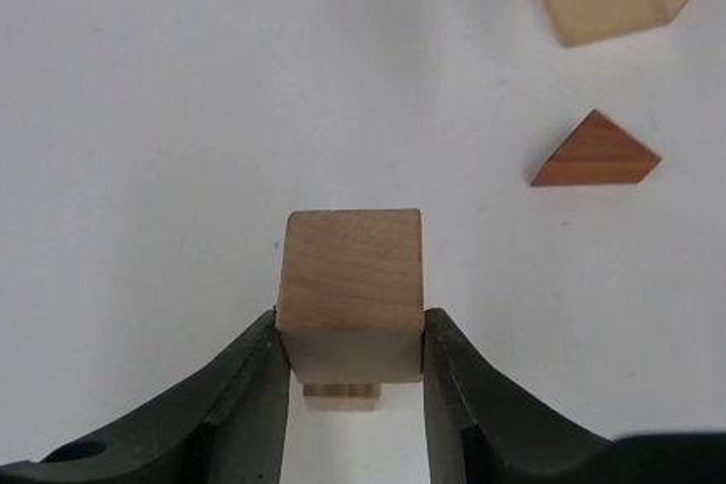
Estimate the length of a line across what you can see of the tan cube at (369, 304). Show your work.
True size ≈ 2.9 cm
Edge pixels: (276, 306), (422, 303)
Size in pixels = sqrt((422 - 276)^2 + (306 - 303)^2) = 146 px
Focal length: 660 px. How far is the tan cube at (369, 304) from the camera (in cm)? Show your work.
Distance = focal length * true size / size in pixels = 660 * 2.9 / 146 = 13.1 cm
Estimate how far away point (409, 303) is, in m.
0.131
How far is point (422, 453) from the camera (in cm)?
29.8
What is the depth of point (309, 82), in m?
0.361
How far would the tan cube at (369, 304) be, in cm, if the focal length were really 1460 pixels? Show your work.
Distance = focal length * true size / size in pixels = 1460 * 2.9 / 146 = 29.0 cm
